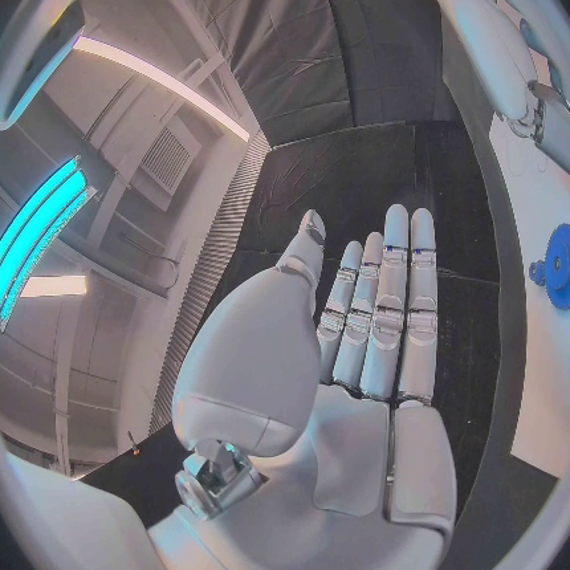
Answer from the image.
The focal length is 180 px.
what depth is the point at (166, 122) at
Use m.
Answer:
1.31m
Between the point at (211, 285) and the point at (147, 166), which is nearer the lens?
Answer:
The point at (211, 285)
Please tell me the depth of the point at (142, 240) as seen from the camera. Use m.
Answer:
1.52m
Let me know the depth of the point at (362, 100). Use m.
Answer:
0.90m
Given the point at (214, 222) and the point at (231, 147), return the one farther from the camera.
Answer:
The point at (231, 147)
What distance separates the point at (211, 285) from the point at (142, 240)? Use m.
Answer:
1.11m
